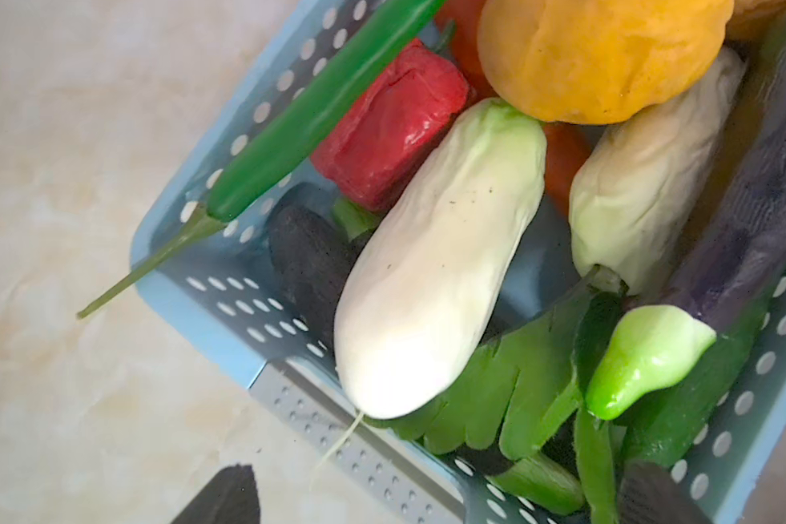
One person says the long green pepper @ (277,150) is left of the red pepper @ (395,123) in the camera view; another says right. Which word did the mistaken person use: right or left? right
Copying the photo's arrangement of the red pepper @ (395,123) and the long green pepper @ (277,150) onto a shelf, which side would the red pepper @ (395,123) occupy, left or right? right
